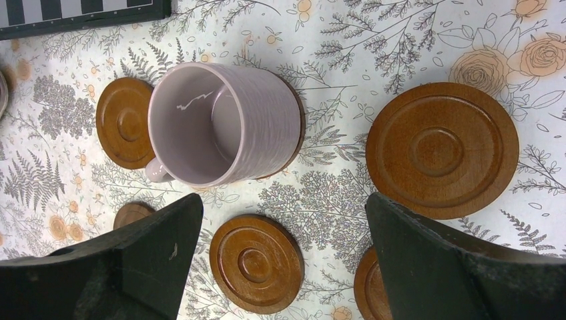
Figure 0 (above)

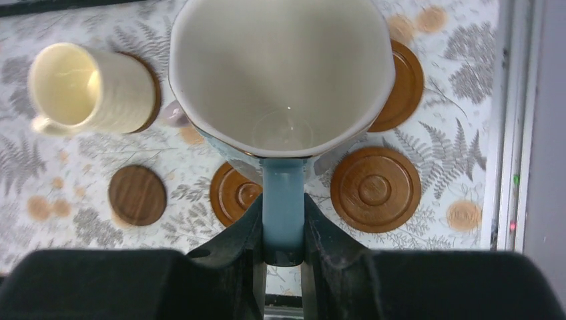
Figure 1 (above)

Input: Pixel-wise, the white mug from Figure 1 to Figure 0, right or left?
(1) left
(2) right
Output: (2)
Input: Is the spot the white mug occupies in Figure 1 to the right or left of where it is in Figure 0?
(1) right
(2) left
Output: (2)
